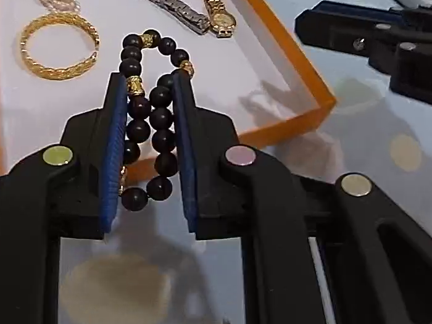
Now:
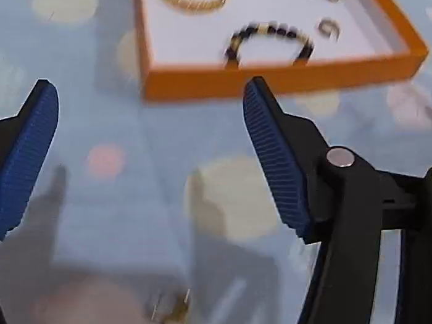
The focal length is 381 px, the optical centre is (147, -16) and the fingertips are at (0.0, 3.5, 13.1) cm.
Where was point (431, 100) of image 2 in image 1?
[341, 151]
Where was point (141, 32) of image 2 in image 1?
out of view
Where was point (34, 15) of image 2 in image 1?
out of view
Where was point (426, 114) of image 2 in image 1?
[337, 166]
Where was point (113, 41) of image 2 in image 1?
out of view
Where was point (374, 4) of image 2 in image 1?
[272, 39]
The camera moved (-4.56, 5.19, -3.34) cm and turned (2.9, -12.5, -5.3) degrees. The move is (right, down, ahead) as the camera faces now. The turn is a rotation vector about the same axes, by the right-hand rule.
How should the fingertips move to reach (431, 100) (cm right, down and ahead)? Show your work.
Match in image 1: (341, 151)
Lens distortion: noticeable, but triangulation still works here
Corrected for the turn = (341, 151) rotated by (-2.9, 12.5, 5.3) degrees = (447, 227)
Disparity in y = 227 - 100 = 127 px
Pixels from centre = 227 - (-16) = 243 px
Depth = (focal length * move down - pixels from centre * move ahead) / disparity = (381 * 5.19 - 243 * (-3.34)) / 127 = (1977.39 - (-811.62)) / 127 = 2789.01 / 127 = 22.0 cm
Right of the camera: about 21.6 cm
Down from the camera: about 8.9 cm
From the fingertips = (right, down, depth) - fingertips = (21.6, 8.9, 22.0) - (0.0, 3.5, 13.1) = (21.6, 5.4, 8.9) cm
Between the fingers? no
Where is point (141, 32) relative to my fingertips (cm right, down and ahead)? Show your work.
Match in image 1: out of view, so can't triangulate
Depth by eye: about 24.6 cm
Right of the camera = (x - centre x) * depth / focal length = (141 - 147) * 24.6 / 381 = -0.4 cm
Down from the camera = (y - centre y) * depth / focal length = (32 - (-16)) * 24.6 / 381 = 3.1 cm
From the fingertips = (right, down, depth) - fingertips = (-0.4, 3.1, 24.6) - (0.0, 3.5, 13.1) = (-0.4, -0.4, 11.5) cm
Between the fingers? no
